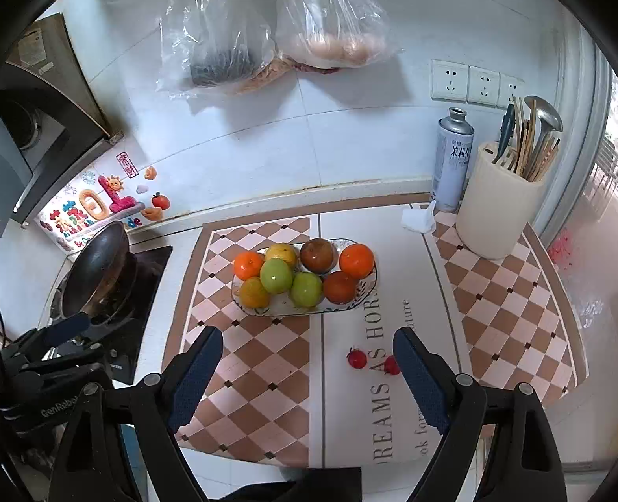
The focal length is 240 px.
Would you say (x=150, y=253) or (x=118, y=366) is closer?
(x=118, y=366)

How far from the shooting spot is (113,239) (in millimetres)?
520

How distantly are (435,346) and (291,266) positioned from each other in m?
0.29

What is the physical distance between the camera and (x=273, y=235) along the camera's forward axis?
0.57m

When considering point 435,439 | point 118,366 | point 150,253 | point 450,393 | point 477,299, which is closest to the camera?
point 450,393

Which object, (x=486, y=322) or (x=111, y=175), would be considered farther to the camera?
(x=111, y=175)

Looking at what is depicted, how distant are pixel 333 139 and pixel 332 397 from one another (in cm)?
49.1

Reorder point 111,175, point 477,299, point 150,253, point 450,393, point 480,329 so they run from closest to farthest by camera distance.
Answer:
point 450,393 → point 480,329 → point 477,299 → point 111,175 → point 150,253

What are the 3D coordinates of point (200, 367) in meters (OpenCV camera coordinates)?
(-0.045, 0.047, 0.085)

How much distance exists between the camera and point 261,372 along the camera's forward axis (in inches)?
14.51

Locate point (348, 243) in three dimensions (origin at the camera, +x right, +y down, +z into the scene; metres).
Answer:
(0.078, -0.015, 0.477)

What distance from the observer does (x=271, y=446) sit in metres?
0.28

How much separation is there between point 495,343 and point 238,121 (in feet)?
2.13

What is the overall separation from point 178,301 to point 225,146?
36.8 cm

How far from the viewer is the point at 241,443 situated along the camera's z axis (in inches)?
11.37

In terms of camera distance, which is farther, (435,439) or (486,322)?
(486,322)

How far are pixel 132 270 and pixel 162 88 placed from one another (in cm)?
45.4

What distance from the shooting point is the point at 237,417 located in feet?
1.05

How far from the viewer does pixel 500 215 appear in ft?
1.08

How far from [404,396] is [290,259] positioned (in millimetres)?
306

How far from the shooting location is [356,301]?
15.72 inches

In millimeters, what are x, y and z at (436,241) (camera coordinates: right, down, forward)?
(273, -23, 468)

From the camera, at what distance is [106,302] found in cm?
40.9
